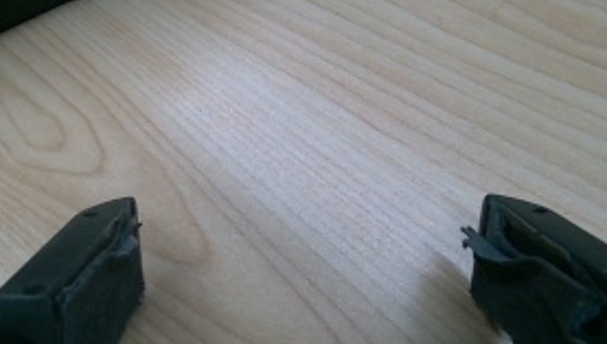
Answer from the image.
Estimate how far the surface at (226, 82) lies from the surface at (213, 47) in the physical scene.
Roughly 1.4 cm.
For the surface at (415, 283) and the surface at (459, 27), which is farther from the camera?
The surface at (459, 27).
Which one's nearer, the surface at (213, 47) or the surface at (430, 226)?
The surface at (430, 226).
